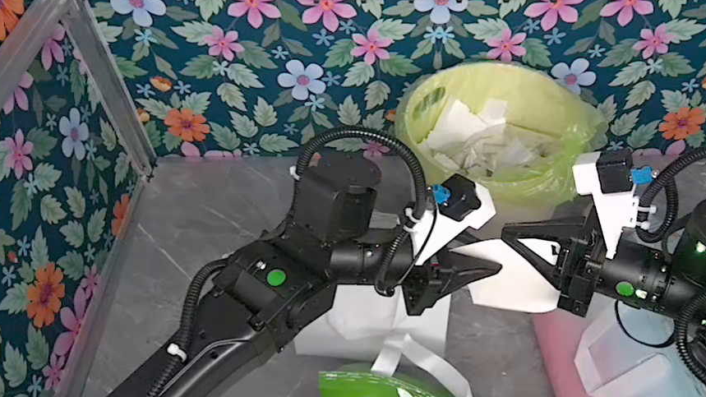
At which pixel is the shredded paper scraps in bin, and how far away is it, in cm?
(486, 143), 102.3 cm
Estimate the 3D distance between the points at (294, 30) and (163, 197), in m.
0.419
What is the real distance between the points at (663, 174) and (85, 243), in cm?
97.0
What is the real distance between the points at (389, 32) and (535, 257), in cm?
60.1
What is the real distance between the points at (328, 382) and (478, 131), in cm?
50.5
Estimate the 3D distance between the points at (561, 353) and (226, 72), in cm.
75.9
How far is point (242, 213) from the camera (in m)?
1.153
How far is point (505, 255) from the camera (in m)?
0.605
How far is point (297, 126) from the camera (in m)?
1.198
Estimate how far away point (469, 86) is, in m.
0.979
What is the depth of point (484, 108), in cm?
101.3
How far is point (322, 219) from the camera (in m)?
0.504
